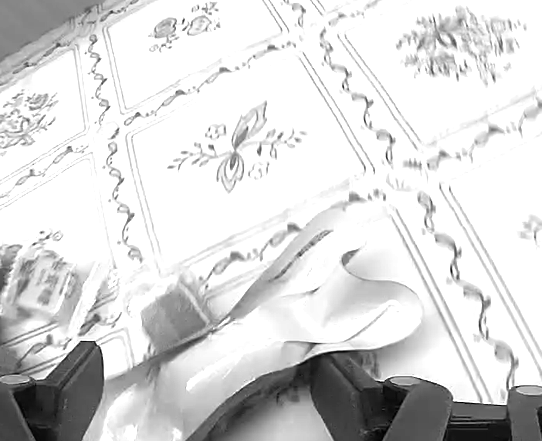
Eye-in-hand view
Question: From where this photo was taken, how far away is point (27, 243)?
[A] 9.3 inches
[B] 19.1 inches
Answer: A

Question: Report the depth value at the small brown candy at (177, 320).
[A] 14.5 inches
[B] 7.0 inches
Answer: B

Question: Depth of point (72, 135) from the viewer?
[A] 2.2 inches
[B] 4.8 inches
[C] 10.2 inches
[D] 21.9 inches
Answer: C

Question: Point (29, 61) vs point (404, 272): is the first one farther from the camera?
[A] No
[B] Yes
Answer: B

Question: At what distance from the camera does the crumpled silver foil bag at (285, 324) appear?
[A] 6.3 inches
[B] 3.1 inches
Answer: A

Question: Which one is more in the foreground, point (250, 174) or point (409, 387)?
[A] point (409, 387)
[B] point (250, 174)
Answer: A

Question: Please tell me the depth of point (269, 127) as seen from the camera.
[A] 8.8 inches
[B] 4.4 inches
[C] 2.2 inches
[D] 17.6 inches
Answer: A

